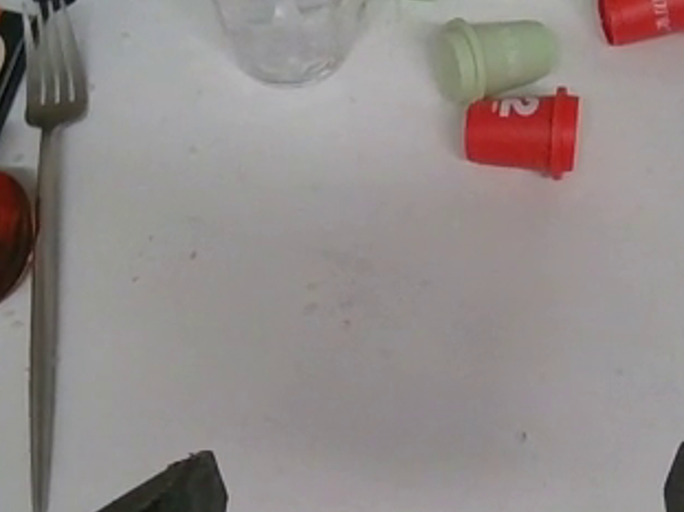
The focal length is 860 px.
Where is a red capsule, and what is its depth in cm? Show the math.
Pixel: (524, 128)
Endpoints: (465, 132), (577, 132)
Size in pixels = 577 - 465 = 112 px
Physical size: about 4.4 cm
Depth = focal length * physical size / size in pixels = 860 * 4.4 / 112 = 33.8 cm
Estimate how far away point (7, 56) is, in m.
0.375
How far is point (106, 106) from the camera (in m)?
0.376
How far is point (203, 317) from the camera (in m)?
0.341
